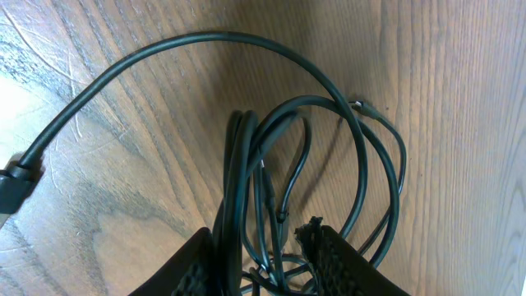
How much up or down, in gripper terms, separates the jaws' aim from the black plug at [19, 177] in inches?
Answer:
0.2 up
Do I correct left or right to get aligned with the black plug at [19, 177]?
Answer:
left
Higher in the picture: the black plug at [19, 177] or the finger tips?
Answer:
the black plug at [19, 177]
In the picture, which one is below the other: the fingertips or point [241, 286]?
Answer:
point [241, 286]
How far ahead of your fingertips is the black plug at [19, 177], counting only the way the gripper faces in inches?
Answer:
1.4
